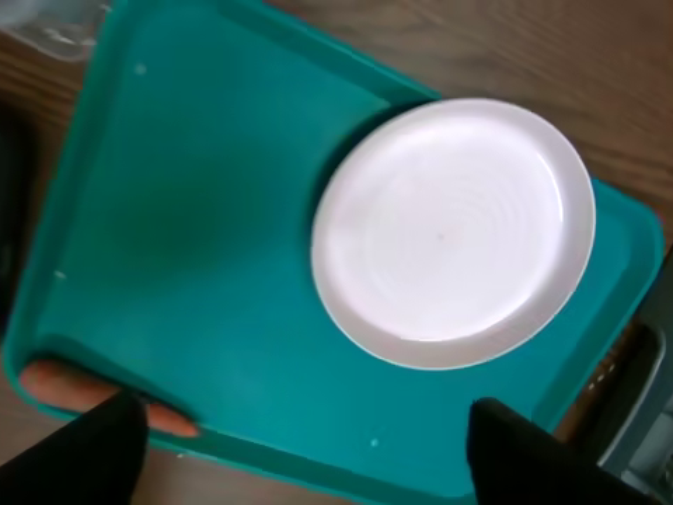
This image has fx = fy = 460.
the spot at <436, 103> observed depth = 0.282 meters
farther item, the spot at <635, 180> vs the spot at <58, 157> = the spot at <635, 180>
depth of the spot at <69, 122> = 0.264 meters
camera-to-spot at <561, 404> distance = 0.380 meters
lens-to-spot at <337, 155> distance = 0.297 meters
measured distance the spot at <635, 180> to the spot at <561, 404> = 0.184 meters
